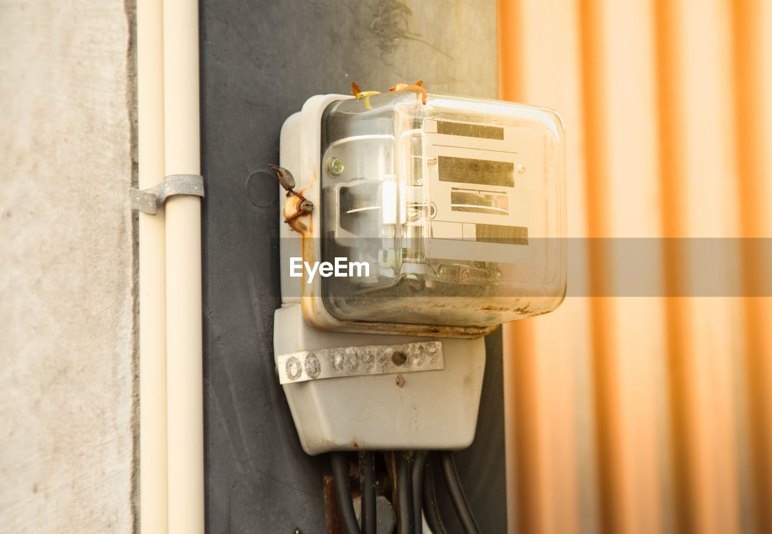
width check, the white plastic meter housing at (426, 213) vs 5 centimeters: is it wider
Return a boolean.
True
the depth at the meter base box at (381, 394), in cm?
Approximately 54.7 centimeters
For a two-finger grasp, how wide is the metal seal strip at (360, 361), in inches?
Approximately 0.6 inches
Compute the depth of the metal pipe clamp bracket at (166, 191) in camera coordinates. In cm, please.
Approximately 52.6 centimeters
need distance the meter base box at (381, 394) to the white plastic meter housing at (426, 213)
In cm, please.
Approximately 10.8 centimeters
